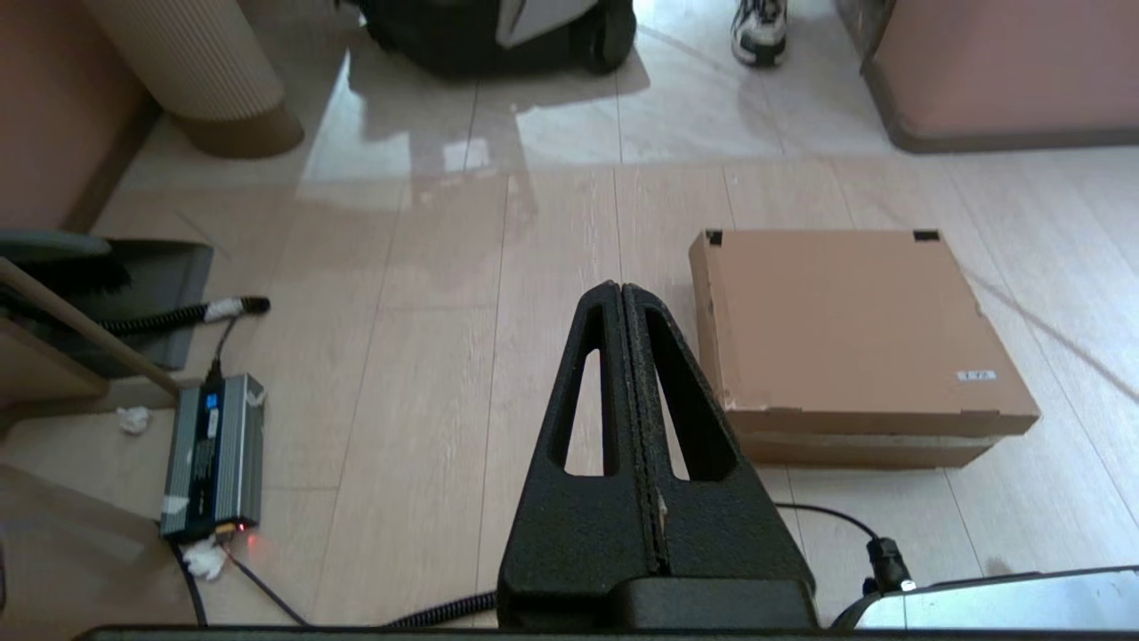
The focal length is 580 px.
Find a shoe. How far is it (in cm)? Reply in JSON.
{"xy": [765, 41], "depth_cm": 121.0}
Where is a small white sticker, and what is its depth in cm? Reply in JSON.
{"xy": [979, 375], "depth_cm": 66.1}
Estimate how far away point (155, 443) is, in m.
0.855
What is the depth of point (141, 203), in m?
1.142
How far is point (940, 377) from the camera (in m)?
0.662
